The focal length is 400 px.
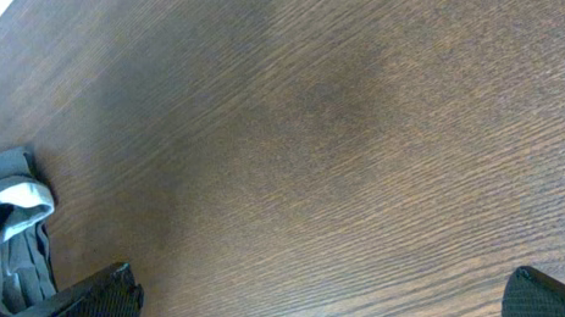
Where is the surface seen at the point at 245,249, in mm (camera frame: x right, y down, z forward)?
(-25, 63, 285)

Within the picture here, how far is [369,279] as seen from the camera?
9.27 inches

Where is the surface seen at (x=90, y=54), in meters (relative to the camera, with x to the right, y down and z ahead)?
(-0.173, -0.096, 0.373)

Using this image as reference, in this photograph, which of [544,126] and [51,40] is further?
[51,40]

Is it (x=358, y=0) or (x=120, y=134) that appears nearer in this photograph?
(x=358, y=0)

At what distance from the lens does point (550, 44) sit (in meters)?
0.18

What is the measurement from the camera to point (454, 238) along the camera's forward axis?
0.682 feet

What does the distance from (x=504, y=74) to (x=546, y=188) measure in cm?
6.0

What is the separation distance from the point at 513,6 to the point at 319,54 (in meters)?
0.11

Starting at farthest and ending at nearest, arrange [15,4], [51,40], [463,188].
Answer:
[15,4] → [51,40] → [463,188]

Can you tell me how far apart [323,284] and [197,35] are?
202mm

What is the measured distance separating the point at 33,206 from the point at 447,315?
38.0 centimetres

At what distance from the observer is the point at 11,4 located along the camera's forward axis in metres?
0.44

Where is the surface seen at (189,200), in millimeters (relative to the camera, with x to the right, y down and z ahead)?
(-70, 32, 312)

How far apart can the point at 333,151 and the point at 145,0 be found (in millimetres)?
211

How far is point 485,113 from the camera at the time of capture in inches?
7.75

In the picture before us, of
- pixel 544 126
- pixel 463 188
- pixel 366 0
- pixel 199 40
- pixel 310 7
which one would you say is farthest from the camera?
pixel 199 40

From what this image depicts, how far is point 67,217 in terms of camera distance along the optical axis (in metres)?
0.40

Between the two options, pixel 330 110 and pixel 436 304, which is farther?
pixel 330 110

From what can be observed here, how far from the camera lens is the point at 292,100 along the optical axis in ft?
0.85

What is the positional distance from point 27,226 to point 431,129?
15.43 inches

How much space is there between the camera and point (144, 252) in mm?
342

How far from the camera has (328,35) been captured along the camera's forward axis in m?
0.24
